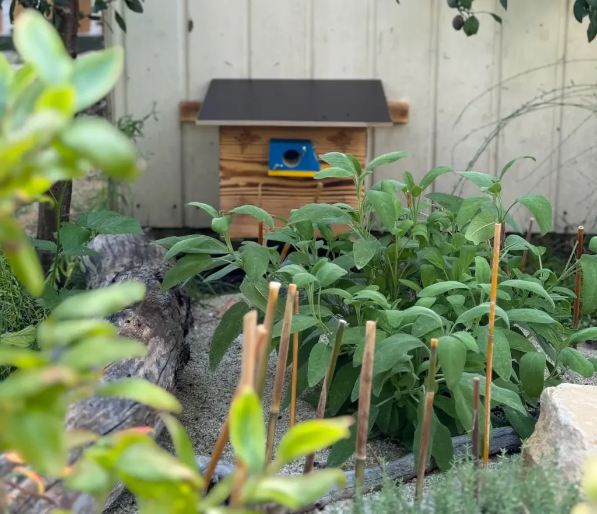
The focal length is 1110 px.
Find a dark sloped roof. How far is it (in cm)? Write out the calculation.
Pixel: (295, 102)
Edge pixels: (204, 102), (387, 104)
Size in the image = sqrt((387 - 204)**2 + (104 - 102)**2) = 183 px
Actual size ~ 43.0 cm
Distance from the camera = focal length * actual size / size in the image = 1110 * 43.0 / 183 = 260.8 cm
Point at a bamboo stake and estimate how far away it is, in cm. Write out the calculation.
Pixel: (490, 339)
Edge pixels: (485, 465), (497, 223)
Size in the image = sqrt((497 - 485)**2 + (465 - 223)**2) = 242 px
Actual size ~ 35.1 cm
Distance from the camera = focal length * actual size / size in the image = 1110 * 35.1 / 242 = 161.0 cm
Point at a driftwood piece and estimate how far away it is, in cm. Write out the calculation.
Pixel: (392, 467)
Edge pixels: (200, 469), (518, 448)
Size in the image = sqrt((518 - 200)**2 + (469 - 448)**2) = 319 px
Actual size ~ 49.9 cm
Distance from the camera = focal length * actual size / size in the image = 1110 * 49.9 / 319 = 173.6 cm
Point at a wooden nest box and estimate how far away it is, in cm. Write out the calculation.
Pixel: (289, 140)
Edge pixels: (221, 167), (401, 102)
Size in the image = sqrt((401 - 221)**2 + (167 - 102)**2) = 191 px
Actual size ~ 44.8 cm
Distance from the camera = focal length * actual size / size in the image = 1110 * 44.8 / 191 = 260.4 cm
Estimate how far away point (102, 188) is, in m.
2.77
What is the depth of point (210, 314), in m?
2.55
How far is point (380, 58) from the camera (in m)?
2.75
